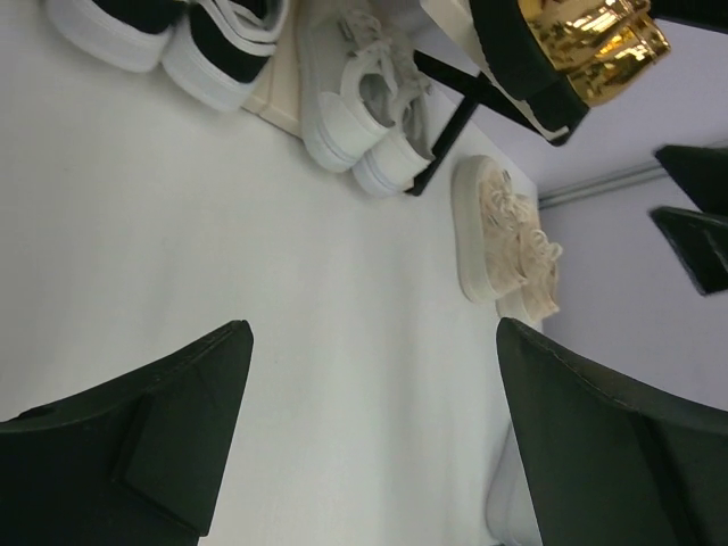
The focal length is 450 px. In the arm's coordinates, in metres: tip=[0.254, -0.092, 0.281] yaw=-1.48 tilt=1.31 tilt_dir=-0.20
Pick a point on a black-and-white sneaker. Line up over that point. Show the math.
Black-and-white sneaker: at (221, 48)
Going straight down, the gripper lands at: (110, 375)
Gap right in the picture ≈ 0.005 m
Gap up in the picture ≈ 0.236 m
Picture right, in the arm's axes = (cos(yaw), sin(yaw)) = (cos(-1.48), sin(-1.48)) = (0.091, -0.996)
Picture up, in the arm's axes = (-sin(yaw), cos(yaw)) = (0.996, 0.091)
Move = gap right × picture right + gap up × picture up = 0.005 × (0.091, -0.996) + 0.236 × (0.996, 0.091) = (0.236, 0.016) m
New position = tip + move = (0.254, -0.092) + (0.236, 0.016) = (0.490, -0.076) m
Distance to move = √(0.236² + 0.016²) = 0.237 m
Lined up before the move (within 0.02 m)? 0.237 ≥ 0.02, so no
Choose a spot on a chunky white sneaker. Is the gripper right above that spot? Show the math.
Chunky white sneaker: at (347, 71)
Going straight down, the gripper lands at: (110, 375)
Gap right in the picture ≈ 0.133 m
Gap up in the picture ≈ 0.297 m
Picture right, in the arm's axes = (cos(yaw), sin(yaw)) = (cos(-1.48), sin(-1.48)) = (0.091, -0.996)
Picture up, in the arm's axes = (-sin(yaw), cos(yaw)) = (0.996, 0.091)
Move = gap right × picture right + gap up × picture up = 0.133 × (0.091, -0.996) + 0.297 × (0.996, 0.091) = (0.308, -0.105) m
New position = tip + move = (0.254, -0.092) + (0.308, -0.105) = (0.562, -0.197) m
Distance to move = √(0.308² + (-0.105)²) = 0.325 m
Lined up (within 0.02 m)? 0.325 ≥ 0.02, so no
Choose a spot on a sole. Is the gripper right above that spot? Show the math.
Sole: at (188, 67)
Going straight down, the gripper lands at: (110, 375)
Gap right in the picture ≈ -0.005 m (measured in the arm's xy plane; from this camera angle, the point appears right of the landing spot)
Gap up in the picture ≈ 0.230 m
Picture right, in the arm's axes = (cos(yaw), sin(yaw)) = (cos(-1.48), sin(-1.48)) = (0.091, -0.996)
Picture up, in the arm's axes = (-sin(yaw), cos(yaw)) = (0.996, 0.091)
Move = gap right × picture right + gap up × picture up = -0.005 × (0.091, -0.996) + 0.230 × (0.996, 0.091) = (0.229, 0.026) m
New position = tip + move = (0.254, -0.092) + (0.229, 0.026) = (0.483, -0.066) m
Distance to move = √(0.229² + 0.026²) = 0.230 m
Lined up (within 0.02 m)? 0.230 ≥ 0.02, so no
